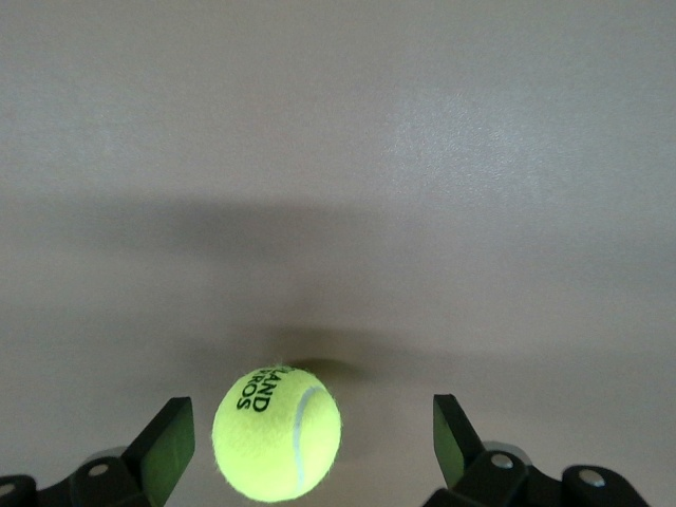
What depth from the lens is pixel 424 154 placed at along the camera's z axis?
0.736 feet

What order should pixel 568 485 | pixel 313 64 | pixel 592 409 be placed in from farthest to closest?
pixel 592 409, pixel 313 64, pixel 568 485

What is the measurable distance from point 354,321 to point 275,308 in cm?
4.8

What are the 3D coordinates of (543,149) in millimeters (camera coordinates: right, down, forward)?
(110, -57, 220)

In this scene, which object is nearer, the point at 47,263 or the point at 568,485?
the point at 568,485

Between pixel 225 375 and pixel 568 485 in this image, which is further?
pixel 225 375

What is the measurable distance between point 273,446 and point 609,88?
24.9 centimetres

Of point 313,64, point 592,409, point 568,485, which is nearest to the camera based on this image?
point 568,485

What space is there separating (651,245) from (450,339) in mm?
122

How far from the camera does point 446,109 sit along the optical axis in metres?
0.220

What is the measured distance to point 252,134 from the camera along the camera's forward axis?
22.8 cm

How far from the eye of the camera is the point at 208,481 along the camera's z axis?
264mm

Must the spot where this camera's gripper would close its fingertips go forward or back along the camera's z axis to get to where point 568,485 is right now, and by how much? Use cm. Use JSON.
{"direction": "back", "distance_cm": 6.9}

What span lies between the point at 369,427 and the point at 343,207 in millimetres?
136

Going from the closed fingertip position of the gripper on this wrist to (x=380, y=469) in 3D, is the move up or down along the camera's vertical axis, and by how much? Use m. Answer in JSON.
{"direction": "down", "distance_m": 0.075}

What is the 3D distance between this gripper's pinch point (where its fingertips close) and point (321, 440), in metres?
0.049

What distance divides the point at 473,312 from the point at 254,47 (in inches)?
7.58

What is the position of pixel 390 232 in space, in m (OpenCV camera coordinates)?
(0.028, -0.013, 0.232)

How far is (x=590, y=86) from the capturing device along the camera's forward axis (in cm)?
21.4

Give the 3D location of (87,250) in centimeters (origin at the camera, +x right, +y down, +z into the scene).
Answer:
(-15.2, -0.3, 24.4)

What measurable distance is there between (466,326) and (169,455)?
17.0 centimetres

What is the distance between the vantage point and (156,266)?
24.3 centimetres

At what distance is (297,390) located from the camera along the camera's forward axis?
0.674 feet

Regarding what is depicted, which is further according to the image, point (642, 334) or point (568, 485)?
point (642, 334)

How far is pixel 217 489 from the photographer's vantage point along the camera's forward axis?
26.5 cm

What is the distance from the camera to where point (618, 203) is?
222mm

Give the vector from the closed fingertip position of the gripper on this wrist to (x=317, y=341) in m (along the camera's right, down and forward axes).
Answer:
(-0.003, -0.008, 0.081)
